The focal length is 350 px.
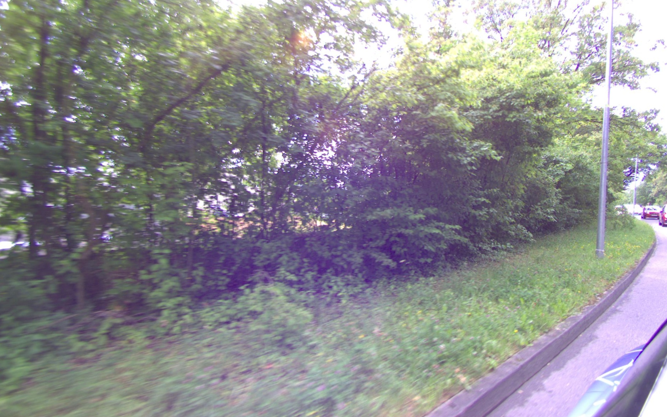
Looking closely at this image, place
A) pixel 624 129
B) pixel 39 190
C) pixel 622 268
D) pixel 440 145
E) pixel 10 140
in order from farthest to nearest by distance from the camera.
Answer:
pixel 624 129 → pixel 622 268 → pixel 440 145 → pixel 10 140 → pixel 39 190

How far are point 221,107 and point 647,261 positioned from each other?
10.4m

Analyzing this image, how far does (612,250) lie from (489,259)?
341cm

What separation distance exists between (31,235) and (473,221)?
803 cm

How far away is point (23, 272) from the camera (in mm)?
3282

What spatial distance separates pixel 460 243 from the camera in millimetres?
7766

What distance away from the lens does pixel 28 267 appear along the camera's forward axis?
3.18 meters

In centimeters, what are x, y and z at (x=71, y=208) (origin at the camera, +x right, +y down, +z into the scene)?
(-273, 0, 360)

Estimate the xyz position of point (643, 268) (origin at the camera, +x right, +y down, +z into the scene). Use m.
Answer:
(7.14, 1.33, 8.25)

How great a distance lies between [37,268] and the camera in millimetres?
3894

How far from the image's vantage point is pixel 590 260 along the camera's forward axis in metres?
6.87

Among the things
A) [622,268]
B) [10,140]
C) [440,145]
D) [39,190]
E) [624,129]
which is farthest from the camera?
[624,129]

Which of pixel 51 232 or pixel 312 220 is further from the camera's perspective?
pixel 312 220

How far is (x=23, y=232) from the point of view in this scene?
3.66m

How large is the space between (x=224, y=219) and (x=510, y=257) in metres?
6.76

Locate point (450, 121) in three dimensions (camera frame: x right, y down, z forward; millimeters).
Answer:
(1626, -1159, 4889)

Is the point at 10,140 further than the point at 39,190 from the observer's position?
Yes

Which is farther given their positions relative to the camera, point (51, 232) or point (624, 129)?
point (624, 129)

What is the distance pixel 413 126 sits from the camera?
6.26 meters

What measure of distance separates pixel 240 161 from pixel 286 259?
2.59m

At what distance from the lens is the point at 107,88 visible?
319 cm

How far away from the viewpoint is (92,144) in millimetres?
4016

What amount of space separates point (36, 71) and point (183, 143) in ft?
5.00
